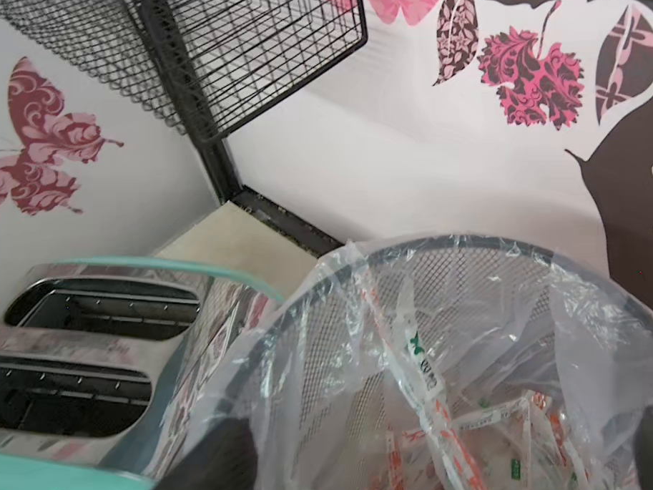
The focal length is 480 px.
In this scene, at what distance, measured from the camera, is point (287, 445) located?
0.945 feet

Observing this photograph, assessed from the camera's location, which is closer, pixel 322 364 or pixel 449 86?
pixel 322 364

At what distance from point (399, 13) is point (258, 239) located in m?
0.403

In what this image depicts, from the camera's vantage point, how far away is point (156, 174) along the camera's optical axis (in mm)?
745

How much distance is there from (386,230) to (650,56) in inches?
14.65

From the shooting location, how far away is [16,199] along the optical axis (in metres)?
0.645

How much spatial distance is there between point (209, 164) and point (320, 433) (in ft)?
1.711

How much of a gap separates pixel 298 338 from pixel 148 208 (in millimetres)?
543

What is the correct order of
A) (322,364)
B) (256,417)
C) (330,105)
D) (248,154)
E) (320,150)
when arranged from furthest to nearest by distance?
(248,154) > (320,150) > (330,105) > (322,364) > (256,417)

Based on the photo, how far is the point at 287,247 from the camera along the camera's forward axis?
692 millimetres

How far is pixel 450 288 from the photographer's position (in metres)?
0.290

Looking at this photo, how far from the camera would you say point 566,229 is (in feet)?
1.257

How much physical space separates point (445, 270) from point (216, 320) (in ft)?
0.586

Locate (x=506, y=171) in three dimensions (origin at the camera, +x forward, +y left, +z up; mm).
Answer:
(394, -156, 59)

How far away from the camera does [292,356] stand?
276 mm

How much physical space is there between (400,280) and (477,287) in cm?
4.7

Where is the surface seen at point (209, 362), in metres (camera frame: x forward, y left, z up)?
(0.367, 0.073, -0.070)

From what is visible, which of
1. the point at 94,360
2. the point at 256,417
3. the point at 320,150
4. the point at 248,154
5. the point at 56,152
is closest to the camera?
the point at 256,417

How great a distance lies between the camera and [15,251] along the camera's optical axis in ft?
2.204

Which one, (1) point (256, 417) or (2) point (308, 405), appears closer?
(1) point (256, 417)

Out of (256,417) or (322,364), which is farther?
(322,364)

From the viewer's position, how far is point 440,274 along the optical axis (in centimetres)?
28.7

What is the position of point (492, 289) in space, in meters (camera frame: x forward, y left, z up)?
(0.283, -0.101, -0.025)
